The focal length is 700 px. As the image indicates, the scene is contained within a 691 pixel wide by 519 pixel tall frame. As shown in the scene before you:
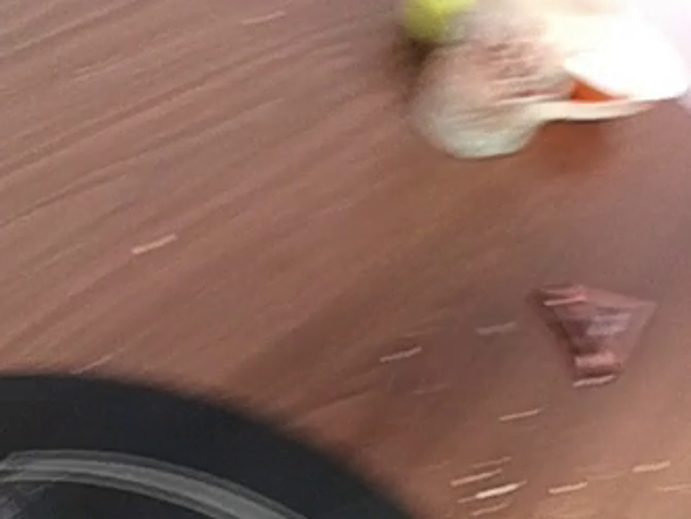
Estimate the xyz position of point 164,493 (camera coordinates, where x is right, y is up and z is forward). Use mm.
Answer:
(-87, -106, 308)

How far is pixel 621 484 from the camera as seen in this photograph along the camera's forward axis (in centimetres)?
36.7

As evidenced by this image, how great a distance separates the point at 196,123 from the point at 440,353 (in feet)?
0.70

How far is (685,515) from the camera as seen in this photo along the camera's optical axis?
1.194 ft

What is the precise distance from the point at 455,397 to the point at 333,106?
22.4 centimetres

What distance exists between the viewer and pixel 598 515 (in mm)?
353

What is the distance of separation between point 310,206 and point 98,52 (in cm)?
19.4

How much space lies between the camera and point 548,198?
0.49 meters

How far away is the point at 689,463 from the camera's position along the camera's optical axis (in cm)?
38.7

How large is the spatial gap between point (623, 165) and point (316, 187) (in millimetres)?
265

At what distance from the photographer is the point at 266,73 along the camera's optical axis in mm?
487

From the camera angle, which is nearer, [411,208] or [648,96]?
[411,208]

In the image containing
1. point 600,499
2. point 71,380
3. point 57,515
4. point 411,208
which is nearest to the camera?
point 57,515

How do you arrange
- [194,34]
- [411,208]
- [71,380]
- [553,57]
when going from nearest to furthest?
[71,380] → [553,57] → [411,208] → [194,34]

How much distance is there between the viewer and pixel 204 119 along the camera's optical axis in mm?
449

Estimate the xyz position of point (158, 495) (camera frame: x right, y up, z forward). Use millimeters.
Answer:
(-90, -106, 307)

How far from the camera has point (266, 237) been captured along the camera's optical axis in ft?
1.34

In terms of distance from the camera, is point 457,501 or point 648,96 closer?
point 457,501

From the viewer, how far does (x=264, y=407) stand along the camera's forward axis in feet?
1.14

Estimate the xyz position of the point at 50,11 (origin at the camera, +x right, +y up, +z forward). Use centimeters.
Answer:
(-22.5, 18.5, 47.6)

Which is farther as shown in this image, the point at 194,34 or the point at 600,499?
the point at 194,34

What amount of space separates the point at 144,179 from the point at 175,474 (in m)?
0.18

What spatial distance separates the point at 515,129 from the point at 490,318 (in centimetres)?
14.4
